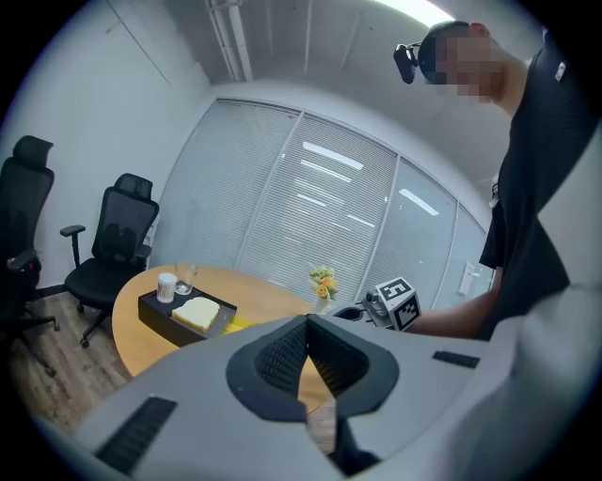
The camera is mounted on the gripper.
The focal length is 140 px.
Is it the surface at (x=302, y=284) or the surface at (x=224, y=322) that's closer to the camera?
surface at (x=224, y=322)
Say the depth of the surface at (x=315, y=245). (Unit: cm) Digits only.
119.3
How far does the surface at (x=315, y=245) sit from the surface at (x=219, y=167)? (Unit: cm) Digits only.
115.2
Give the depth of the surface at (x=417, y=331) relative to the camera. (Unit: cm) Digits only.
21.9
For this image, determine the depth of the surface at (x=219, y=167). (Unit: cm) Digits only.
113.4
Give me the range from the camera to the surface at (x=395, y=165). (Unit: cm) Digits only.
122.5
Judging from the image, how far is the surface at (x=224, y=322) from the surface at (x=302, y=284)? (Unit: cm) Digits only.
85.9
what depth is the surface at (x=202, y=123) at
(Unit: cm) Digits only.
109.8
